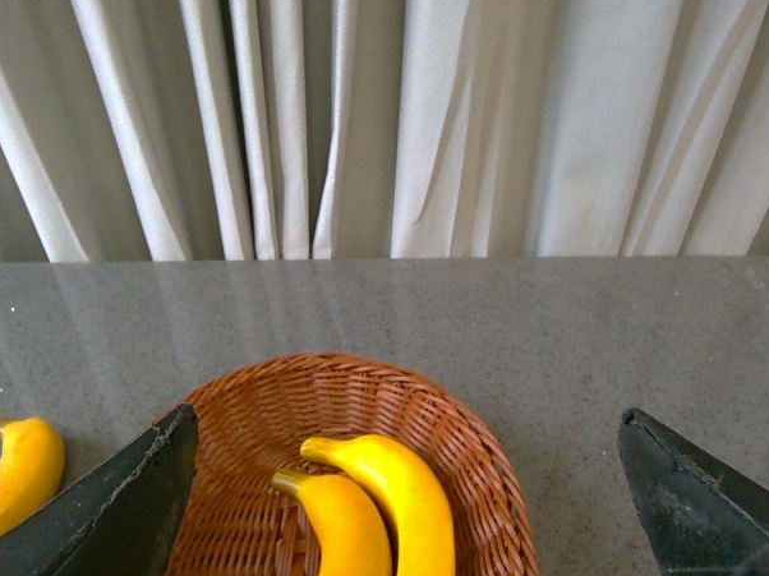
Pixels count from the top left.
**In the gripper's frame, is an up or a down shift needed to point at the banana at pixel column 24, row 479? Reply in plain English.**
In the gripper's frame, the vertical direction toward the banana at pixel column 24, row 479 is down.

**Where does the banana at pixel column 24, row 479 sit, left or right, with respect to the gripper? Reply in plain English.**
Compared with the jaws, the banana at pixel column 24, row 479 is off to the left.

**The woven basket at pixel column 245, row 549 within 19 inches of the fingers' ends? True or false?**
True.

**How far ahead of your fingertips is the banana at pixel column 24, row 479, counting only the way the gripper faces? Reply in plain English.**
The remaining forward travel before the fingers are even with the banana at pixel column 24, row 479 is 0.155 metres.

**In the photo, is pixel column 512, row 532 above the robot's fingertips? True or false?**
False.

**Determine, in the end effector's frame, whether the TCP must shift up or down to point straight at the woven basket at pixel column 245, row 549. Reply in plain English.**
In gripper coordinates, the vertical direction toward the woven basket at pixel column 245, row 549 is down.

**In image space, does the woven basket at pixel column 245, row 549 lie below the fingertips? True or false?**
True.

